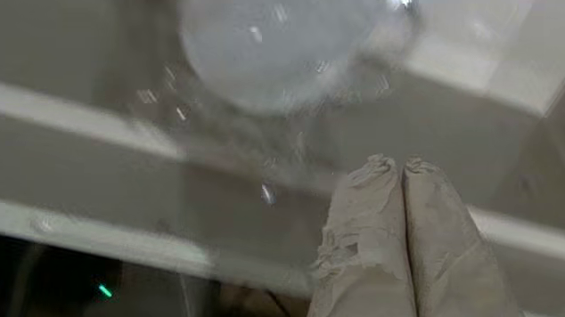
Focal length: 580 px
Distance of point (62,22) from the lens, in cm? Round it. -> 34 cm.
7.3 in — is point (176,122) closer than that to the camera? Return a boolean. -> false
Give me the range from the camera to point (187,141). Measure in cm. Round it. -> Roughly 30 cm from the viewpoint.
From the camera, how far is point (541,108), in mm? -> About 416 mm from the camera.
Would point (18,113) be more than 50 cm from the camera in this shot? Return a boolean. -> false
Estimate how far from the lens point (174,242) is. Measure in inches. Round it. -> 10 in or so.
